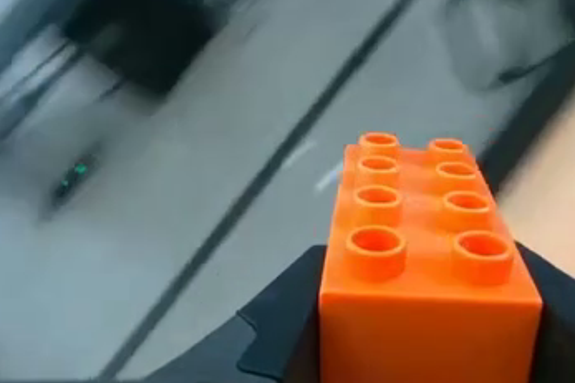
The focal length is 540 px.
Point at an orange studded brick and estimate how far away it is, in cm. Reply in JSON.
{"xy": [428, 290], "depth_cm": 7.7}
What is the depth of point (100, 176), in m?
2.213
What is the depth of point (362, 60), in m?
1.711
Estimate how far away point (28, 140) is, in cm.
256.6
